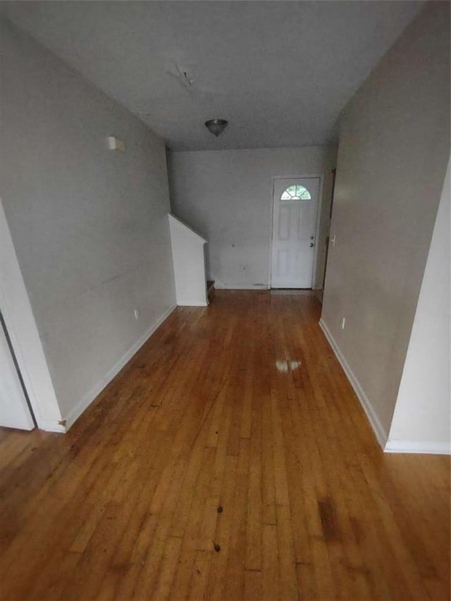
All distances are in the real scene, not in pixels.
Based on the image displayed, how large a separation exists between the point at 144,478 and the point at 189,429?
1.36 ft

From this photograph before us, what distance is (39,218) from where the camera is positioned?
160 centimetres

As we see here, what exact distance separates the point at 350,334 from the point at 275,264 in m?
2.84

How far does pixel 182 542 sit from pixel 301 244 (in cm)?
448

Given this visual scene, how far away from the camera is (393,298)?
1585 millimetres

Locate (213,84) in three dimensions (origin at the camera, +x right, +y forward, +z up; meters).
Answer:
(-0.09, 2.14, 1.74)

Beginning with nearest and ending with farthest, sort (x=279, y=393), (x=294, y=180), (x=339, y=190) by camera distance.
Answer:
(x=279, y=393) → (x=339, y=190) → (x=294, y=180)

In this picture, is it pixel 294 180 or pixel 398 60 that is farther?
pixel 294 180

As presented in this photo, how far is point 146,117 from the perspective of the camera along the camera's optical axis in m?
2.85

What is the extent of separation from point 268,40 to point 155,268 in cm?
247

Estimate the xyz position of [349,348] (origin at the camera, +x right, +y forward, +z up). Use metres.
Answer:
(1.11, 2.38, -0.43)

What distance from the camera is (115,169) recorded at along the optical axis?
248cm

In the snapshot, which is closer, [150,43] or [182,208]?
[150,43]

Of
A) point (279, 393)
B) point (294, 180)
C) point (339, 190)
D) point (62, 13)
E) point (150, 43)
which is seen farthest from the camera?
point (294, 180)

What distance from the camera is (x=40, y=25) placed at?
4.73 ft

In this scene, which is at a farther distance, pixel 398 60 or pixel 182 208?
pixel 182 208

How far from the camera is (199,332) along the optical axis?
11.0ft

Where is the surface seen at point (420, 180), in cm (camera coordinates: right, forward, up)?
(98, 133, 60)

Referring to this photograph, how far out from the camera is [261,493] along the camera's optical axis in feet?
4.62

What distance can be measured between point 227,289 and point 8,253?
3.90m

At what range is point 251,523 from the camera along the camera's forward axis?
1.28 metres

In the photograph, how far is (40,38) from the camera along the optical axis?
155cm

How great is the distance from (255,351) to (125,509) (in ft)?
5.85
